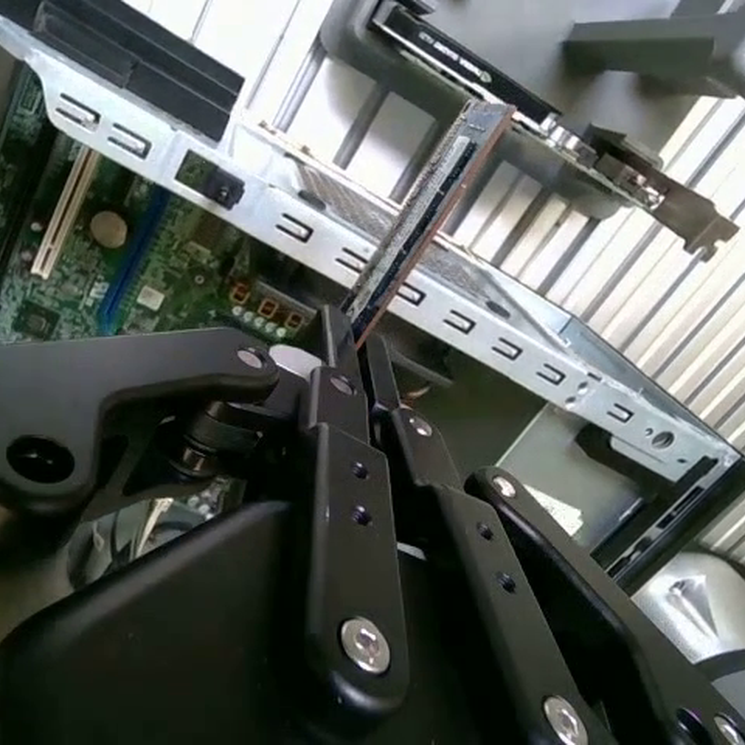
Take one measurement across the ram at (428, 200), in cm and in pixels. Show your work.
Actual span ≈ 5.8 cm
Edges: (349, 319), (494, 103)
Span in the image = √((494 − 349)² + (319 − 103)²) = 260 px
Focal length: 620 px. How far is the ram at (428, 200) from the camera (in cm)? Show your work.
Distance = focal length × actual span / span in the image = 620 × 5.8 / 260 = 13.8 cm
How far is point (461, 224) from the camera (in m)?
0.37
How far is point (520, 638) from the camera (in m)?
0.07
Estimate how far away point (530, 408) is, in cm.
25.9
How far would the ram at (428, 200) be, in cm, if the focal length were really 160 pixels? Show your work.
Distance = focal length × actual span / span in the image = 160 × 5.8 / 260 = 3.6 cm
